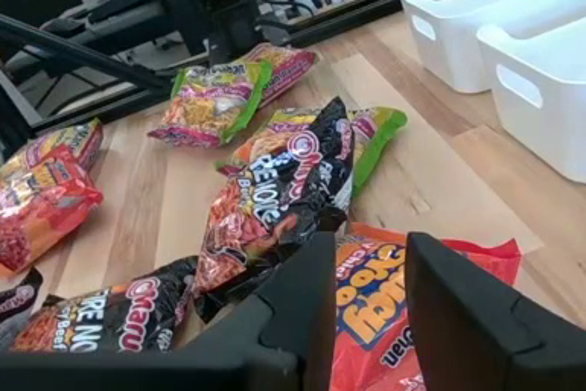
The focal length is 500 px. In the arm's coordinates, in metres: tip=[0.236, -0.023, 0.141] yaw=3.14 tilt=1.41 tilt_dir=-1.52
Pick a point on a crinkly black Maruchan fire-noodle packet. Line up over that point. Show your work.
Crinkly black Maruchan fire-noodle packet: at (122, 318)
Spot straight below the gripper: below the image
Error right in the image ≈ -0.187 m
Error up in the image ≈ 0.141 m
Image right, in the arm's axes = (cos(yaw), sin(yaw)) = (cos(3.14), sin(3.14)) = (-1.000, 0.002)
Image up, in the arm's axes = (-sin(yaw), cos(yaw)) = (-0.002, -1.000)
Move = error right · image right + error up · image up = -0.187 · (-1.000, 0.002) + 0.141 · (-0.002, -1.000) = (0.187, -0.141) m
New position = tip + move = (0.236, -0.023) + (0.187, -0.141) = (0.423, -0.164) m
Length of the move = √(0.187² + (-0.141)²) = 0.234 m
Lined up already (within 0.02 m)? 0.234 ≥ 0.02, so no
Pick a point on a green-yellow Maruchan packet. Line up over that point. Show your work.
Green-yellow Maruchan packet: at (378, 120)
Spot straight below the gripper: below the image
Error right in the image ≈ 0.001 m
Error up in the image ≈ 0.302 m
Image right, in the arm's axes = (cos(yaw), sin(yaw)) = (cos(3.14), sin(3.14)) = (-1.000, 0.002)
Image up, in the arm's axes = (-sin(yaw), cos(yaw)) = (-0.002, -1.000)
Move = error right · image right + error up · image up = 0.001 · (-1.000, 0.002) + 0.302 · (-0.002, -1.000) = (-0.002, -0.302) m
New position = tip + move = (0.236, -0.023) + (-0.002, -0.302) = (0.234, -0.325) m
Length of the move = √((-0.002)² + (-0.302)²) = 0.302 m
Lined up already (within 0.02 m)? 0.302 ≥ 0.02, so no
